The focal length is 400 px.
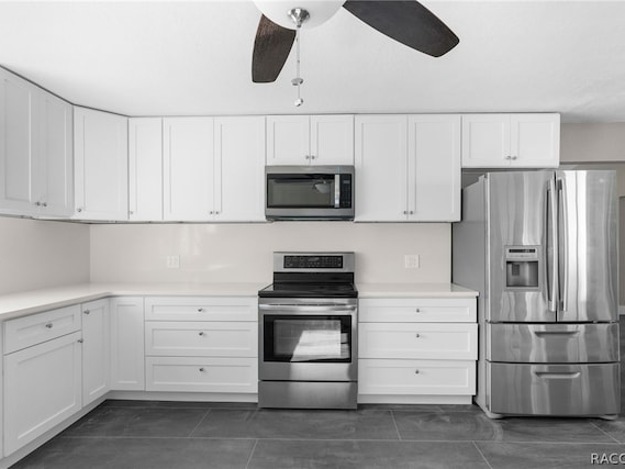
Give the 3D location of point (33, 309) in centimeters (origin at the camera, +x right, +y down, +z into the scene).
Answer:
(-154, 41, 227)

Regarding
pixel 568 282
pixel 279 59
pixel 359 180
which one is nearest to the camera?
pixel 279 59

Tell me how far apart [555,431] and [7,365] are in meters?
3.25

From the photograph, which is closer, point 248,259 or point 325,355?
point 325,355

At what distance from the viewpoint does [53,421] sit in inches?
96.0

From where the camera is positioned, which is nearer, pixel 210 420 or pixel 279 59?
pixel 279 59

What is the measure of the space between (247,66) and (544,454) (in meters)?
2.86

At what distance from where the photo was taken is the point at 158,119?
3.35 m

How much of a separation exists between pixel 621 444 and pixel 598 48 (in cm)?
231

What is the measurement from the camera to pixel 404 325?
115 inches

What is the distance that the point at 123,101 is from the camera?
9.89 ft

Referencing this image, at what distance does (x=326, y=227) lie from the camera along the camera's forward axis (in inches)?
141

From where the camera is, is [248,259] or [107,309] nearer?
[107,309]

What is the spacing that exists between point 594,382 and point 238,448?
2.38m

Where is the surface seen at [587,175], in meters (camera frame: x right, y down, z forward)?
(1.85, -0.40, 2.63)

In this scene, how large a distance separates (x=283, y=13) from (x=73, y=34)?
4.63 ft

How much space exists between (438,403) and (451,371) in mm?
276

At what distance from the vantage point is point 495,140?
3.16 meters

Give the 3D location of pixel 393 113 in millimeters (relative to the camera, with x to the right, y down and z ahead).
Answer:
(658, -975, 3211)

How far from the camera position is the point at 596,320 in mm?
2658

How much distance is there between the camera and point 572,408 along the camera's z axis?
265 centimetres

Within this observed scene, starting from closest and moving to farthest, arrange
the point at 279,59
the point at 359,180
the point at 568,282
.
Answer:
1. the point at 279,59
2. the point at 568,282
3. the point at 359,180

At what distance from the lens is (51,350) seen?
7.97ft
